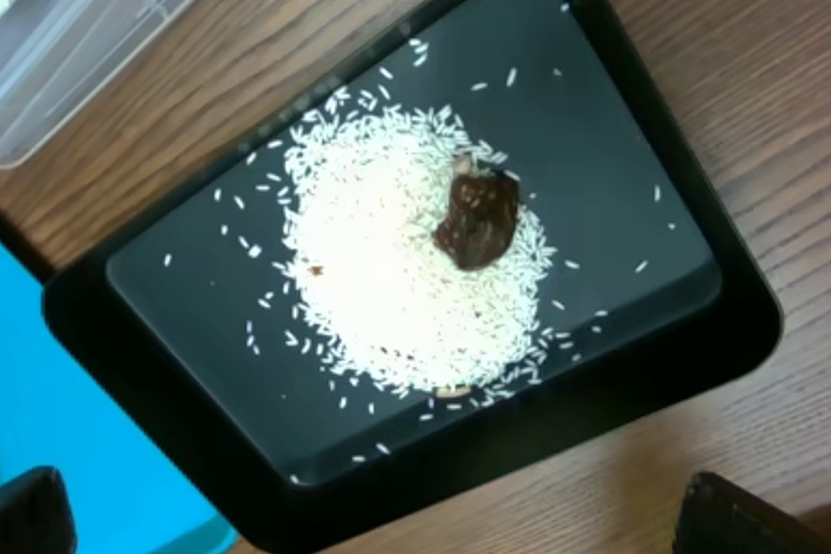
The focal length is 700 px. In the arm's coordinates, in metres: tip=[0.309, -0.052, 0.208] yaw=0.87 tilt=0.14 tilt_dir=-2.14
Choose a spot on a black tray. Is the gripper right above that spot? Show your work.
Black tray: at (282, 456)
Spot straight below the gripper: (447, 114)
Offset right in the picture ≈ -0.081 m
Offset up in the picture ≈ -0.194 m
Picture right, in the arm's axes = (cos(yaw), sin(yaw)) = (cos(0.87), sin(0.87)) = (0.645, 0.764)
Picture up, in the arm's axes = (-sin(yaw), cos(yaw)) = (-0.764, 0.645)
Move = offset right * picture right + offset up * picture up = -0.081 * (0.645, 0.764) + (-0.194) * (-0.764, 0.645) = (0.096, -0.187) m
Goal = tip + move = (0.309, -0.052) + (0.096, -0.187) = (0.405, -0.239) m
Length of the move = sqrt(0.096^2 + (-0.187)^2) = 0.210 m
Lined up (within 0.02 m)? 0.210 >= 0.02, so no
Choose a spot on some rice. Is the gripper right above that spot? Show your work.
Rice: at (426, 323)
Spot straight below the gripper: (447, 114)
Offset right in the picture ≈ -0.005 m
Offset up in the picture ≈ -0.100 m
Picture right, in the arm's axes = (cos(yaw), sin(yaw)) = (cos(0.87), sin(0.87)) = (0.645, 0.764)
Picture up, in the arm's axes = (-sin(yaw), cos(yaw)) = (-0.764, 0.645)
Move = offset right * picture right + offset up * picture up = -0.005 * (0.645, 0.764) + (-0.100) * (-0.764, 0.645) = (0.073, -0.068) m
Goal = tip + move = (0.309, -0.052) + (0.073, -0.068) = (0.382, -0.120) m
Length of the move = sqrt(0.073^2 + (-0.068)^2) = 0.100 m
Lined up (within 0.02 m)? 0.100 >= 0.02, so no
